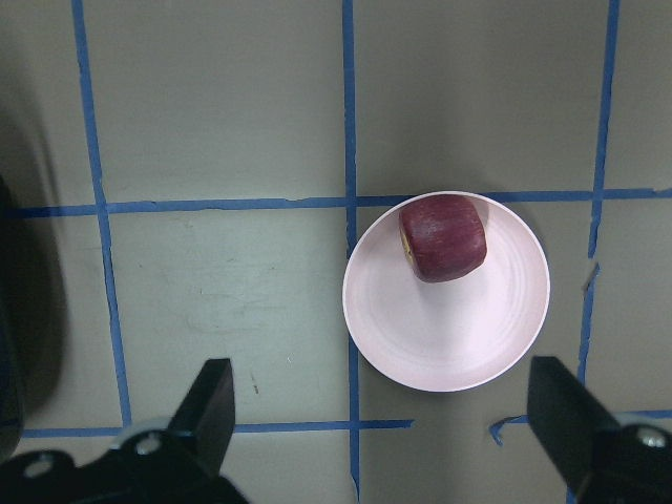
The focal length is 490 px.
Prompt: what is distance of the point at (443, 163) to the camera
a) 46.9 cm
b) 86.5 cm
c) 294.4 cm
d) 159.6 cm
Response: a) 46.9 cm

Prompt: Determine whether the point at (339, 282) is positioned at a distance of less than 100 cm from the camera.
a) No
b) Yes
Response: b) Yes

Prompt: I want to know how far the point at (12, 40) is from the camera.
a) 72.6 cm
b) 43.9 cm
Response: b) 43.9 cm

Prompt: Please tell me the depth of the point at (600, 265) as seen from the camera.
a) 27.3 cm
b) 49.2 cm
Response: b) 49.2 cm

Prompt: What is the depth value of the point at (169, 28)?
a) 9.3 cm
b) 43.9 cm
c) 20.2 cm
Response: b) 43.9 cm

